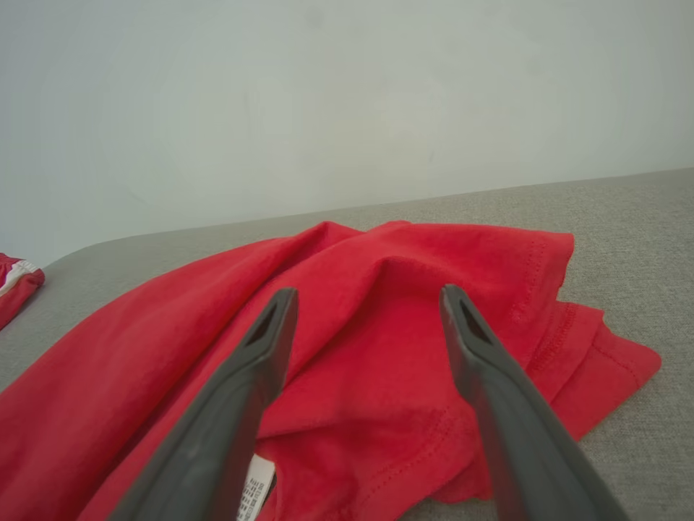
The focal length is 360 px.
The nearer to the camera, of pixel column 692, row 48 and pixel column 100, row 150, is pixel column 692, row 48.
Looking at pixel column 616, row 77 and pixel column 506, row 247, what sits nearer the lens is pixel column 506, row 247.
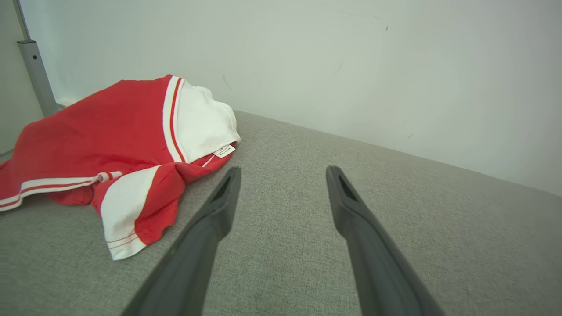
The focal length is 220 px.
The nearer to the camera, of pixel column 495, row 70 and pixel column 396, row 224, is pixel column 396, row 224.
Looking at pixel column 163, row 181 and pixel column 420, row 110, what sits nearer the lens is pixel column 163, row 181.
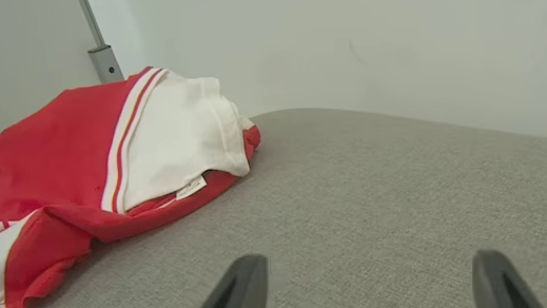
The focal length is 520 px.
The nearer to the camera, of pixel column 102, row 73 and pixel column 349, row 3, is pixel column 349, row 3.
Looking at pixel column 190, row 269 and pixel column 282, row 62, what sits nearer the lens is pixel column 190, row 269.
